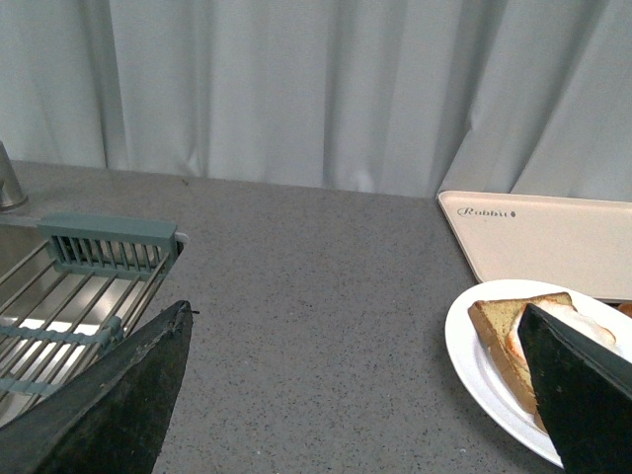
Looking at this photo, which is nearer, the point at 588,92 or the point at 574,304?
the point at 574,304

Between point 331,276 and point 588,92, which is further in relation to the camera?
point 588,92

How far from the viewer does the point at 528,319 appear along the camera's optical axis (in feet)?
0.310

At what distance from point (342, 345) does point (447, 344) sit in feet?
0.343

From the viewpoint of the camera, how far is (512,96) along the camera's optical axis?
23.45 inches

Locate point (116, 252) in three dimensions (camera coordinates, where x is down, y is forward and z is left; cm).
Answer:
(1.4, 58.6, 29.9)

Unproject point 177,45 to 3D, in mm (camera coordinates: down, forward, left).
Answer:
(-298, 592, 210)

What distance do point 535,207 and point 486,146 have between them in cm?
15.8

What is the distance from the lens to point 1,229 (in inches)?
23.87

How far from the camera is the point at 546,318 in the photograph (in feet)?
0.296

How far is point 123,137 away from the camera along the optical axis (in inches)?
27.87

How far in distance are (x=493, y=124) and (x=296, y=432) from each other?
0.535 meters

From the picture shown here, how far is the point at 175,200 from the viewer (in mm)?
645

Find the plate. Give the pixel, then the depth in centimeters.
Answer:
(469, 346), 38.1 centimeters

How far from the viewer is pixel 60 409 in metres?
0.063

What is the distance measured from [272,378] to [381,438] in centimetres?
11.0

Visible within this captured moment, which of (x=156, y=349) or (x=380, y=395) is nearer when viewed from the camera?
(x=156, y=349)

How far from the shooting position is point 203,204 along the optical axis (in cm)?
63.9
